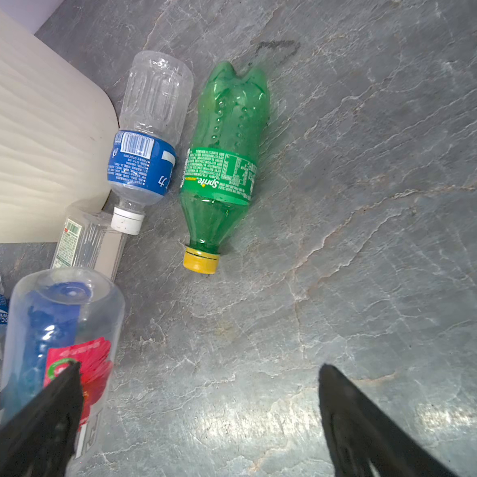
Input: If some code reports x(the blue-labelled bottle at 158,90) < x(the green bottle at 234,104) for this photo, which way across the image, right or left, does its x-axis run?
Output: right
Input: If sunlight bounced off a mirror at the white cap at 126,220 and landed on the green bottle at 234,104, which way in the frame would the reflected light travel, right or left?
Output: right
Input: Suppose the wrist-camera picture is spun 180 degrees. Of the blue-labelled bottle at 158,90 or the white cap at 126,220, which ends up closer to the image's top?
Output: the white cap
